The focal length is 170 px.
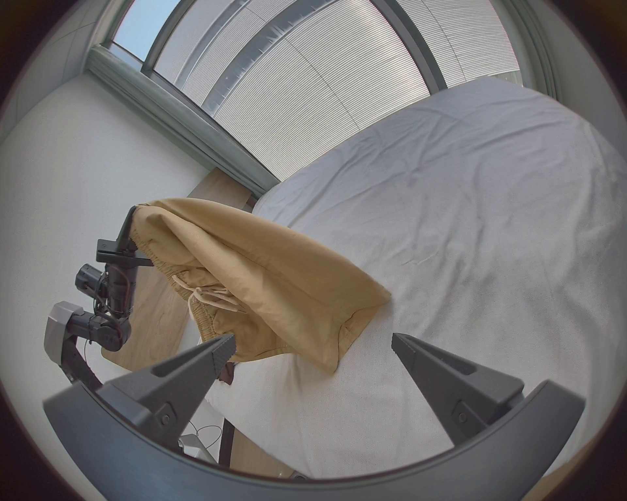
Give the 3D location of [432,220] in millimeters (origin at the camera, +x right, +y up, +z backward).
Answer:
(259, 67, -318)

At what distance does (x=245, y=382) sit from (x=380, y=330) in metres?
0.437

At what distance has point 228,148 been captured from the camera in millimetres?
1067

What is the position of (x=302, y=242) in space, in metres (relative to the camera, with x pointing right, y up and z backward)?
(-0.015, 0.011, -0.234)

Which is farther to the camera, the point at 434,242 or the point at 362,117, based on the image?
the point at 362,117

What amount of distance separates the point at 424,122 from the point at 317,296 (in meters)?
0.796

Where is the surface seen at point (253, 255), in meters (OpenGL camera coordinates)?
(-0.085, -0.007, -0.234)

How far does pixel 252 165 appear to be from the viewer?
47.43 inches

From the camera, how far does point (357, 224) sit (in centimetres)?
47.1

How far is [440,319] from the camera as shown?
22.1 cm

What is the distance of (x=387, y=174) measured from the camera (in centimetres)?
50.0

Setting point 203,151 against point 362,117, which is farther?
point 203,151

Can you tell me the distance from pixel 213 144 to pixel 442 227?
56.99 inches

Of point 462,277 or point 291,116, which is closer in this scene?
point 462,277

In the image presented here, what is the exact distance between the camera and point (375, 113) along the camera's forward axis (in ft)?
2.925

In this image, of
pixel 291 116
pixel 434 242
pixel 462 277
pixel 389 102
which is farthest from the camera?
pixel 291 116

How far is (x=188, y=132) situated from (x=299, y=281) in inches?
57.59

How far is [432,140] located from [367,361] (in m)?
0.675

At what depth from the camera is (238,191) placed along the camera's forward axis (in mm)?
1313

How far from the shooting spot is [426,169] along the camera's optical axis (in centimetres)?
39.8

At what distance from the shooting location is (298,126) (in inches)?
40.62

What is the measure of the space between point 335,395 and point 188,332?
2.929ft

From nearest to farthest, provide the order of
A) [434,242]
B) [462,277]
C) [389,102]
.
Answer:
[462,277], [434,242], [389,102]
